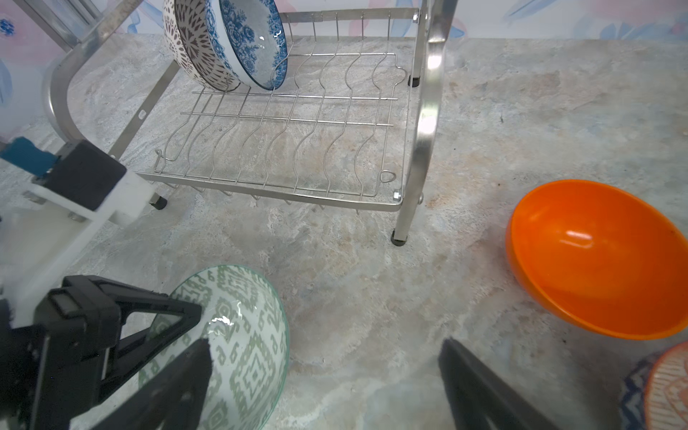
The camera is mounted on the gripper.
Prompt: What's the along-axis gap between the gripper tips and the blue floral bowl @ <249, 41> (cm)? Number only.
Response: 32.5

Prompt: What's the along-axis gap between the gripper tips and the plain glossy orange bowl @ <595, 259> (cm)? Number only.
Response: 10.4

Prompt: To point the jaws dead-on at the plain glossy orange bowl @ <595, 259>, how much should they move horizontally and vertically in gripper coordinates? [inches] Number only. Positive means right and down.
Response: (+8.7, +1.3)

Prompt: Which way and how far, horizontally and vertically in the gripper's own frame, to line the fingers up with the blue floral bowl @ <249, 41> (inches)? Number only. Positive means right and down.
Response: (-4.3, -5.5)

